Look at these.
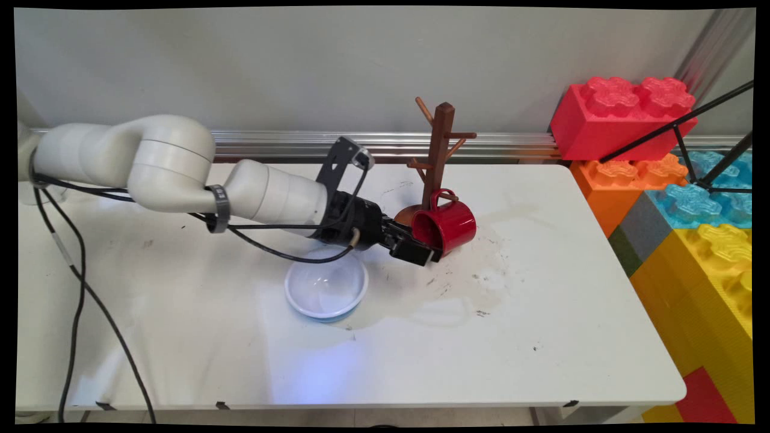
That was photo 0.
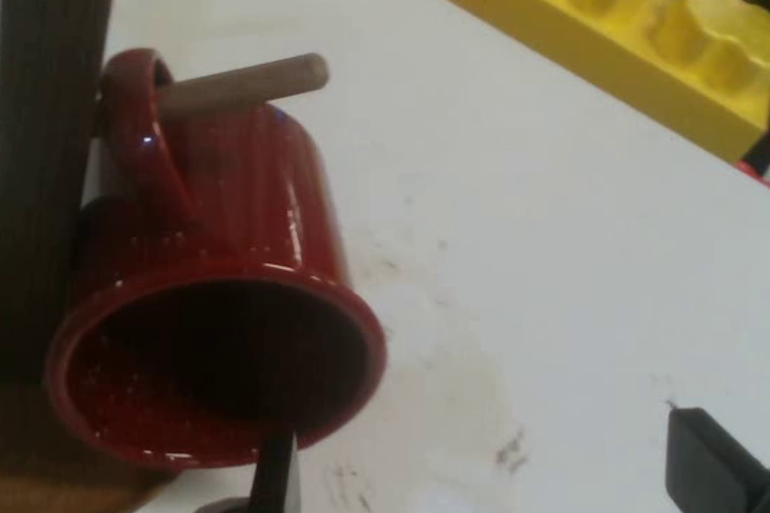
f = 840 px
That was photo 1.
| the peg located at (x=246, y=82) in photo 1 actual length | 4.6 cm. |
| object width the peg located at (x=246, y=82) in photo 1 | 1.0 cm. |
